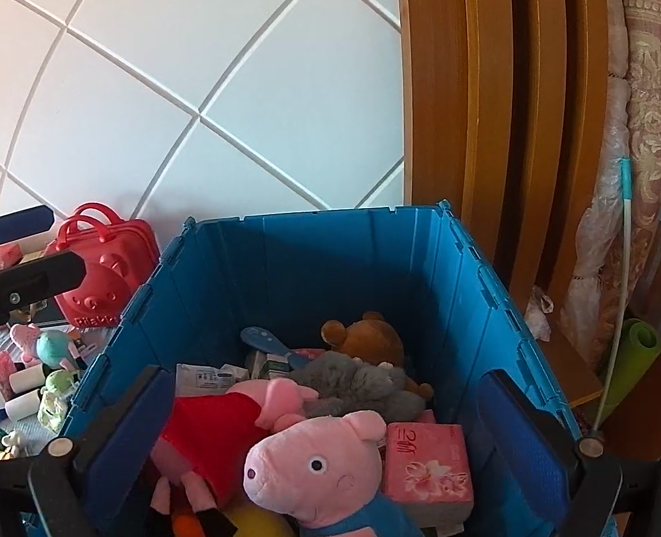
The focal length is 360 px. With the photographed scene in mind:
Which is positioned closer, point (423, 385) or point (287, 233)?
point (423, 385)

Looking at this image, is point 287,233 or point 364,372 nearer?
point 364,372

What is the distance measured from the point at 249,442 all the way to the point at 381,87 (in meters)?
0.724

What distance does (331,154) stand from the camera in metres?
0.793

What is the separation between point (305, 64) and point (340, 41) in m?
0.091

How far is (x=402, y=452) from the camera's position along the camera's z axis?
343 mm

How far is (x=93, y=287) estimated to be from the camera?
2.279 feet

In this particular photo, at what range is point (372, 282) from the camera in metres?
0.605

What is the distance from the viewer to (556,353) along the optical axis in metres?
0.893

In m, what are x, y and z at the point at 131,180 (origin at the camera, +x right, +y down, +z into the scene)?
(-0.475, -0.211, 0.761)

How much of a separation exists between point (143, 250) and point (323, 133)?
473 mm

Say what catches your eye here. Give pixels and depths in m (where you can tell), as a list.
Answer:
- pink tissue pack (429, 462): 0.329 m
- rolled rug (642, 130)
- deep blue crate (323, 267): 0.591 m
- brown bear (370, 332): 0.534 m
- red pig-face case (104, 272): 0.687 m
- red dress (210, 426): 0.263 m

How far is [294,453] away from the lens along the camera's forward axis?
0.238m

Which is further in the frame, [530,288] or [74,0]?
[530,288]

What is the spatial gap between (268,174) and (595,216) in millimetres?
832

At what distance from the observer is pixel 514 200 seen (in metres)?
0.754

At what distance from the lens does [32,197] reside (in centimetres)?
73.0

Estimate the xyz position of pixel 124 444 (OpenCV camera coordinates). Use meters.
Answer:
(-0.054, 0.047, 0.077)
